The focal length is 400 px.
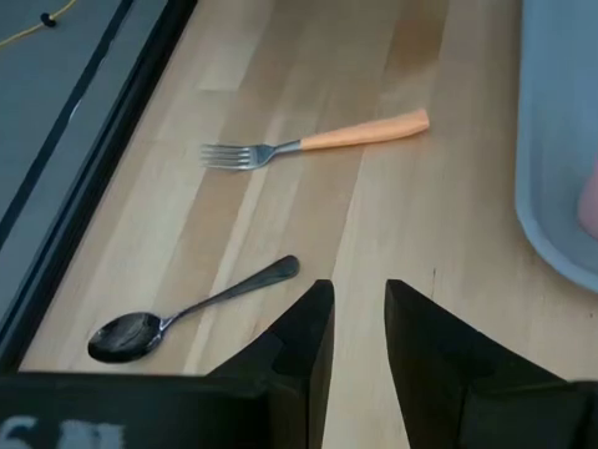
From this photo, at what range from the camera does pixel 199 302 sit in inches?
13.01

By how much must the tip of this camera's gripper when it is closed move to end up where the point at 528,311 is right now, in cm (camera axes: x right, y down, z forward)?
(14.2, 3.9, 15.9)

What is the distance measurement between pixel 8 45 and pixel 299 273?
3.148 meters

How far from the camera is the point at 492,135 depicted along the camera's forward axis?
1.087ft

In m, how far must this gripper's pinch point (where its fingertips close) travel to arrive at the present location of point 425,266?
0.207

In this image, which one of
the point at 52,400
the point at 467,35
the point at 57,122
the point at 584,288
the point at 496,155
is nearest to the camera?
the point at 52,400

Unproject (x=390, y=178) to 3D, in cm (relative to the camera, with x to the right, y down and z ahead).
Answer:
(7.8, -3.8, 33.7)

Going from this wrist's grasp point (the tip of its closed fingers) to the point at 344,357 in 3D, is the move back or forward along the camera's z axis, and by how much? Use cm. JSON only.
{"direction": "forward", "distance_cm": 17.7}

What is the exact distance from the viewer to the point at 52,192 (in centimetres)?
191.1

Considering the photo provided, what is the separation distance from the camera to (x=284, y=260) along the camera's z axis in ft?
1.073

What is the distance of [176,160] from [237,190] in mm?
80

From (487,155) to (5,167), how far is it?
2.456 metres

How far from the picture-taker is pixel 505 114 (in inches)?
13.23

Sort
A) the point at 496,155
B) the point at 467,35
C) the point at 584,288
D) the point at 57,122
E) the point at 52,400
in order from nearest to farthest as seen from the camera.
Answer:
the point at 52,400, the point at 584,288, the point at 496,155, the point at 467,35, the point at 57,122

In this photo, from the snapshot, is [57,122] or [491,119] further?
[57,122]

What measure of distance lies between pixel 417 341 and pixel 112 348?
297 mm

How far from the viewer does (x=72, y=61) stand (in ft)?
7.840

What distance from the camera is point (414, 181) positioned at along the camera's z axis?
13.01 inches

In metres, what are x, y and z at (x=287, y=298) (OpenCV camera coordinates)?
(-0.009, 0.058, 0.316)

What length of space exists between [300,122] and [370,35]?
4.90 inches

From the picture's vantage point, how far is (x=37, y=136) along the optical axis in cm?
217.8

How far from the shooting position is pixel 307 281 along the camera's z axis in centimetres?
31.8

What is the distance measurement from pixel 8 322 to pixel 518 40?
52.4cm

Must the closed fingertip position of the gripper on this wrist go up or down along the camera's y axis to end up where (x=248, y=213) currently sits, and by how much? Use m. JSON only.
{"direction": "up", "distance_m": 0.030}

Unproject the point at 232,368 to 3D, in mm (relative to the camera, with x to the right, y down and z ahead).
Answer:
(-10, 22, 61)

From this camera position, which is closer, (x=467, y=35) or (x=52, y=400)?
(x=52, y=400)
